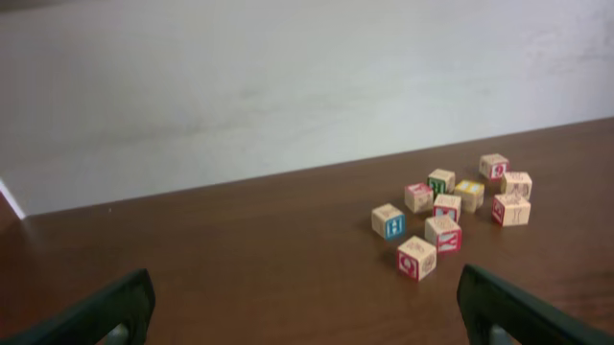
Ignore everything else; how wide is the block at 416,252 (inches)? Approximately 1.8 inches
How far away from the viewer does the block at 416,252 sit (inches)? Approximately 13.3 inches
